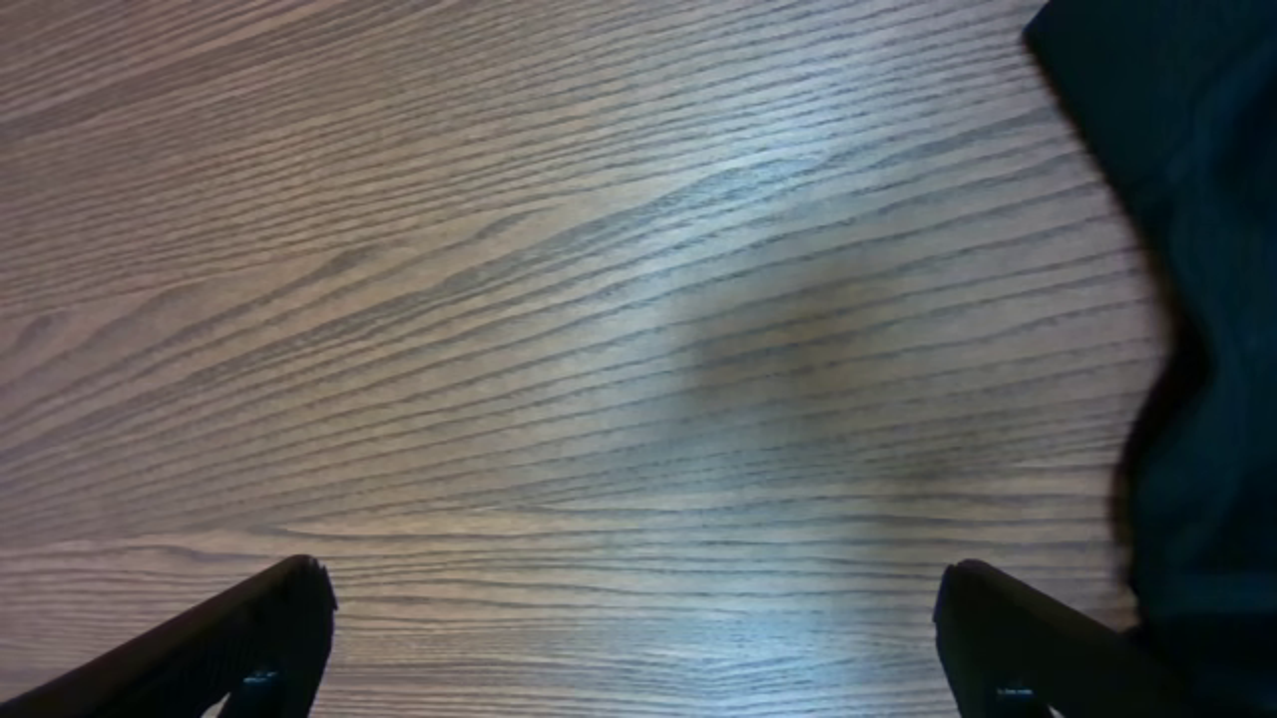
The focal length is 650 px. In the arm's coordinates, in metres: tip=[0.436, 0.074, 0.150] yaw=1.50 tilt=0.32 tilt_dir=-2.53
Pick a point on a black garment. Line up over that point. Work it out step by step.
Black garment: at (1160, 66)
Going straight down, the gripper lands at: (720, 376)
Offset right in the image ≈ 0.127 m
Offset up in the image ≈ 0.101 m
Image right, in the arm's axes = (cos(yaw), sin(yaw)) = (cos(1.50), sin(1.50)) = (0.071, 0.997)
Image up, in the arm's axes = (-sin(yaw), cos(yaw)) = (-0.997, 0.071)
Move = offset right × image right + offset up × image up = 0.127 × (0.071, 0.997) + 0.101 × (-0.997, 0.071) = (-0.092, 0.134) m
Goal = tip + move = (0.436, 0.074) + (-0.092, 0.134) = (0.344, 0.208) m
Length of the move = √((-0.092)² + 0.134²) = 0.163 m
Lined up before the move (within 0.02 m)? 0.163 ≥ 0.02, so no
